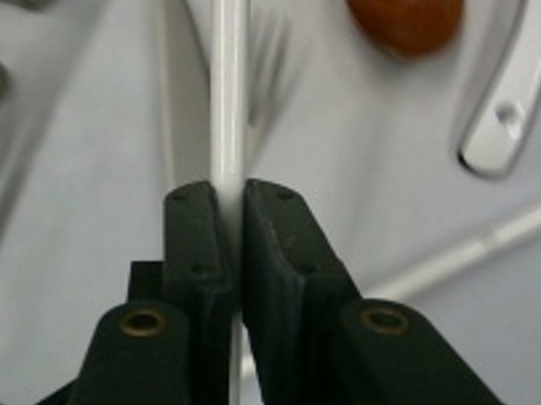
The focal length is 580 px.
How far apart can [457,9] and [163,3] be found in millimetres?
105

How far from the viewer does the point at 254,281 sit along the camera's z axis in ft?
0.303

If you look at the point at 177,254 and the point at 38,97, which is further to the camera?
the point at 38,97

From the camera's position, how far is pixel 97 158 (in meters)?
0.215

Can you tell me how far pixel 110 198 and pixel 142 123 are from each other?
0.032 meters

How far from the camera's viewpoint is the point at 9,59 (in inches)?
8.88

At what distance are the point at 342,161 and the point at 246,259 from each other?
12.3 centimetres

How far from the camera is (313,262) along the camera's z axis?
0.081 meters

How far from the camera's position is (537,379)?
0.644 feet

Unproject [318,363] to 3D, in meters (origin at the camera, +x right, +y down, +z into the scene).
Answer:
(0.006, 0.022, 0.080)

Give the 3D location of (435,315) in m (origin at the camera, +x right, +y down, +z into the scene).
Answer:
(0.053, 0.037, 0.201)

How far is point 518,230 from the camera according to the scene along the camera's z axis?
0.681 ft

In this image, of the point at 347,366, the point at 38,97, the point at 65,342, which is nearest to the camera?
the point at 347,366

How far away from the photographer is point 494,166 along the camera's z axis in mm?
212

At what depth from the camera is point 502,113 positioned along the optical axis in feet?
0.706

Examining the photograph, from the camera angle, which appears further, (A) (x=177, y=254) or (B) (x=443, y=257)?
(B) (x=443, y=257)

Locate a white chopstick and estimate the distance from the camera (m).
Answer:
[230, 30], 0.084 m

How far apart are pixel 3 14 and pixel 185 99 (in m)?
0.095
